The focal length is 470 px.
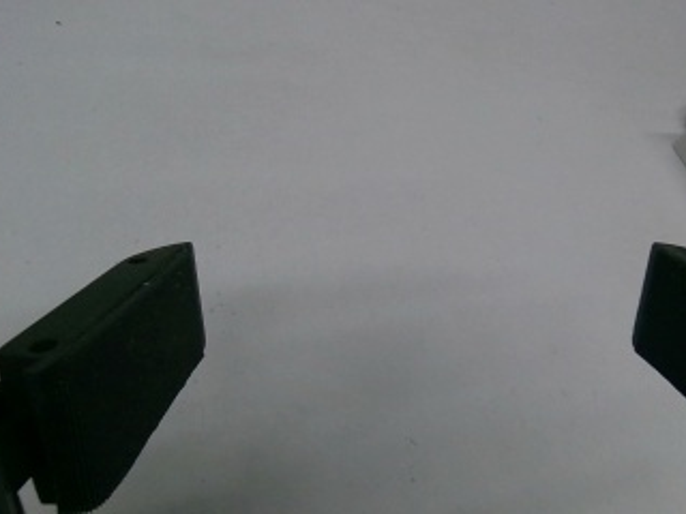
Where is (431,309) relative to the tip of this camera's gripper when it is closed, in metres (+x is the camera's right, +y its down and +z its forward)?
(0.009, 0.010, 0.040)

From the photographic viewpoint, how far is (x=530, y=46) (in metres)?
0.264

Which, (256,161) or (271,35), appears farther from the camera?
(271,35)

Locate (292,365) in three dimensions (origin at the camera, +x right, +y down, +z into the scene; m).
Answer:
(-0.014, 0.031, 0.136)

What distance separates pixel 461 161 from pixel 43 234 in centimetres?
15.3

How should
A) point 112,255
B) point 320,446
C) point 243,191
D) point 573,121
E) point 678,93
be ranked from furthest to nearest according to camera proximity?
point 678,93
point 573,121
point 243,191
point 112,255
point 320,446

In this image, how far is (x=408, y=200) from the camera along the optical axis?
17.9 centimetres

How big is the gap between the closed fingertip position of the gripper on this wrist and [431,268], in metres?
0.051

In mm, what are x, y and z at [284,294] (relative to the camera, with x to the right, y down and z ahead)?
(-18, 12, 148)

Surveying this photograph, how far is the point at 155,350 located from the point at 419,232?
0.111m

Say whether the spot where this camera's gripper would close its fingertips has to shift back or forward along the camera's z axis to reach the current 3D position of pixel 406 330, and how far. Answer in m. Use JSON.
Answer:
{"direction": "forward", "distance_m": 0.034}

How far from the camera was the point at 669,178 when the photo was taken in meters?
0.212

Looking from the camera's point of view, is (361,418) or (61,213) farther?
(61,213)

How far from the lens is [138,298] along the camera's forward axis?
2.94 inches

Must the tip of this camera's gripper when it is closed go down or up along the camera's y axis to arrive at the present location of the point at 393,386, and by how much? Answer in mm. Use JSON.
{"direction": "down", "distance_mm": 30}

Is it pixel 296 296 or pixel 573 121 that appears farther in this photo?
pixel 573 121

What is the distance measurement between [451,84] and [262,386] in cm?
17.3

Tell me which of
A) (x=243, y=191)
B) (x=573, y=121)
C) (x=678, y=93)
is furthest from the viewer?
(x=678, y=93)

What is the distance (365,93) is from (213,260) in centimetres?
11.0

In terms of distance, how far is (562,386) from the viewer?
0.466 feet

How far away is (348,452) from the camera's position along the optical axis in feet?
0.405

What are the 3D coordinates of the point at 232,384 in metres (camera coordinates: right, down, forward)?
(-0.030, 0.035, 0.130)

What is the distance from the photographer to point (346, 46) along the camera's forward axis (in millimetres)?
233

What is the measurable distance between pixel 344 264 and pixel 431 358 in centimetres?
4.3

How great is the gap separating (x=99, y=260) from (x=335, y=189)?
0.264 feet

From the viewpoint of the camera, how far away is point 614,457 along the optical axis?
0.131m

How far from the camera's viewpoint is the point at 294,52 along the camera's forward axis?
0.223 metres
